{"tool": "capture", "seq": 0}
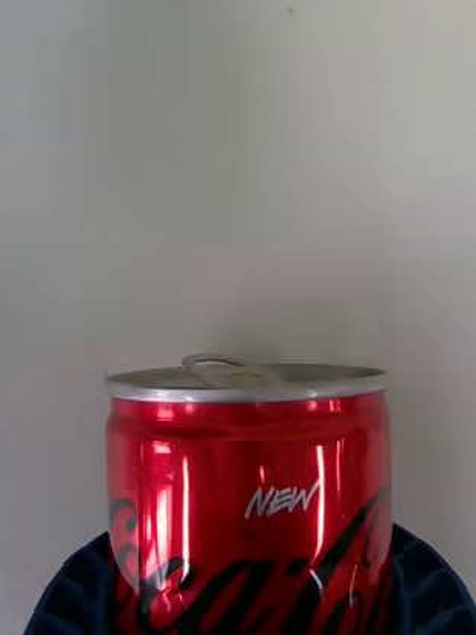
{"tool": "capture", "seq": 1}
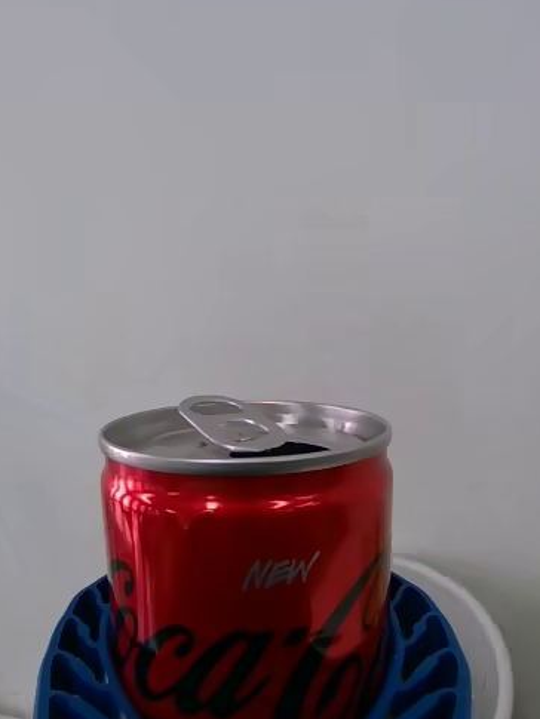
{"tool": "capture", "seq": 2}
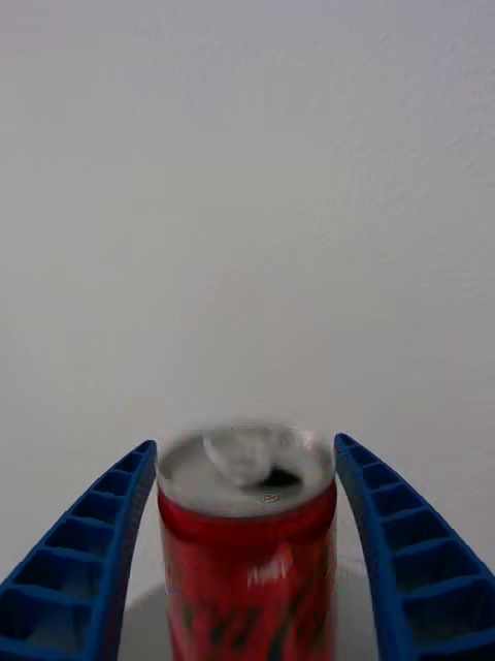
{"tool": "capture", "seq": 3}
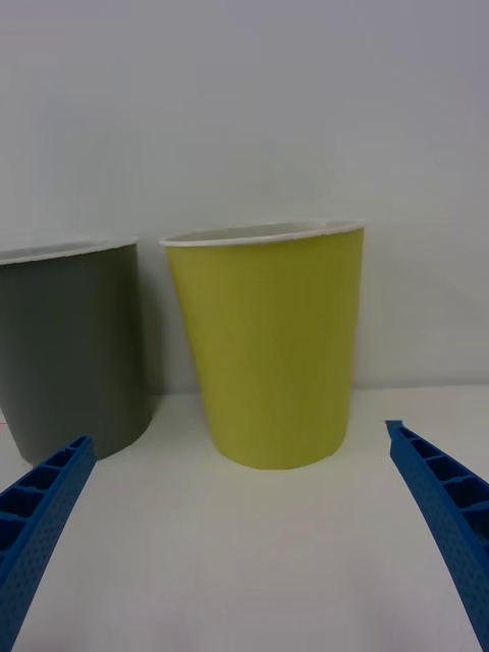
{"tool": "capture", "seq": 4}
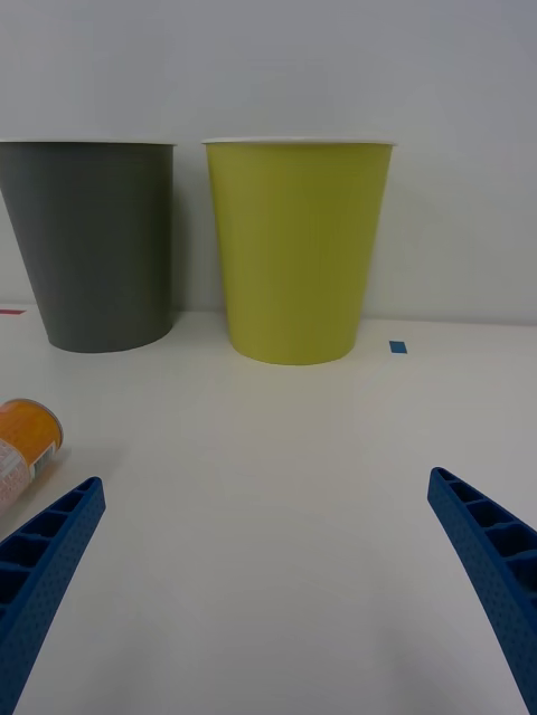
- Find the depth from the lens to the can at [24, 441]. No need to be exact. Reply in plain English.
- 0.29 meters.
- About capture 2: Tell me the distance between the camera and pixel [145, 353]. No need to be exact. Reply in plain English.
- Roughly 0.31 meters.
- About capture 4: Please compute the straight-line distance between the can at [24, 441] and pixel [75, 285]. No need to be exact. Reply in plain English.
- That's roughly 0.24 meters.
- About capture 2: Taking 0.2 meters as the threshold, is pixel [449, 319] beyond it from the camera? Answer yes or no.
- yes
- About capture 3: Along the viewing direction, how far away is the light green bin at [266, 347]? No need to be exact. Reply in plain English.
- Estimated at 0.35 meters.
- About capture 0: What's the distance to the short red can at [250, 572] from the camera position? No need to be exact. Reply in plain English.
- It's roughly 0.11 meters from the lens.
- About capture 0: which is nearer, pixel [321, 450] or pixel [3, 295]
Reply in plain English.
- Pixel [321, 450], it seems.
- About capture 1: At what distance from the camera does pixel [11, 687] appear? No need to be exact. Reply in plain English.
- Approximately 0.56 meters.
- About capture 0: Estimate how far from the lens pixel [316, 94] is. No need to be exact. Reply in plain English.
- Looks like 0.15 meters.
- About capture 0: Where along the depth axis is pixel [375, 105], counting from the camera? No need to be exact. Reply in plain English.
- Looks like 0.14 meters.
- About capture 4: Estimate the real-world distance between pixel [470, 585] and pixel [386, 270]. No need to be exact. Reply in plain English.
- ~0.45 meters
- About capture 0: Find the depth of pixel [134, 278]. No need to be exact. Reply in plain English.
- I'd say 0.14 meters.
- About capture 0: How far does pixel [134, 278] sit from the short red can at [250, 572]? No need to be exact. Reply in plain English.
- Best guess: 0.07 meters.
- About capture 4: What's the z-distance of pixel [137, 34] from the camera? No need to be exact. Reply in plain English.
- 0.51 meters.
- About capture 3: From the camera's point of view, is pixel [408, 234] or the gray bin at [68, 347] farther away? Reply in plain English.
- Farther: pixel [408, 234]
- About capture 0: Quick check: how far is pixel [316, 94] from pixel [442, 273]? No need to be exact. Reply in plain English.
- Estimated: 0.05 meters.
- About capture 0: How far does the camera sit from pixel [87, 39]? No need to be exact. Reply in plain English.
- About 0.15 meters.
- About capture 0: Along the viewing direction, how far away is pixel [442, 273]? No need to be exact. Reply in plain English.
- Maybe 0.14 meters.
